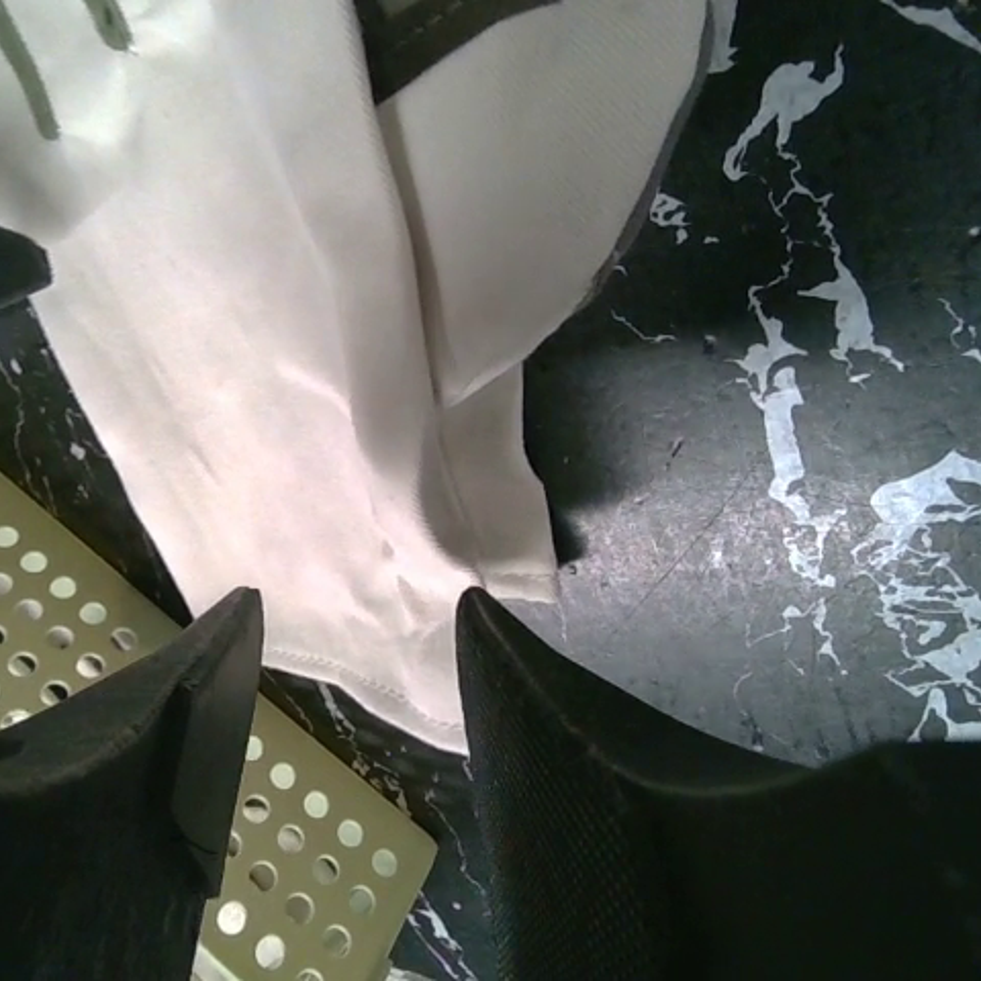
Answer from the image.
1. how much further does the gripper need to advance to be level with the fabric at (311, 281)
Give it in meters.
0.071 meters more.
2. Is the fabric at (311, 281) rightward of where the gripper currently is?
no
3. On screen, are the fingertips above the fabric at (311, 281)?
No.
